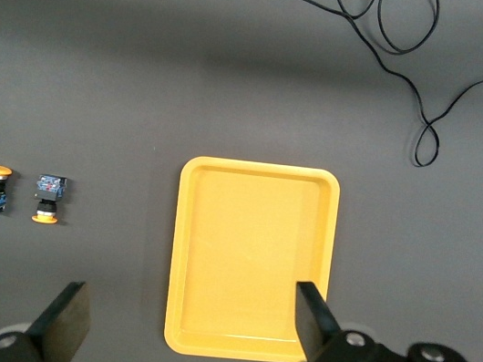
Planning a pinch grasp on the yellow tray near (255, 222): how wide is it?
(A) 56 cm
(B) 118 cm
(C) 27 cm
C
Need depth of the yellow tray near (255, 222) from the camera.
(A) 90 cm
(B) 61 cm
B
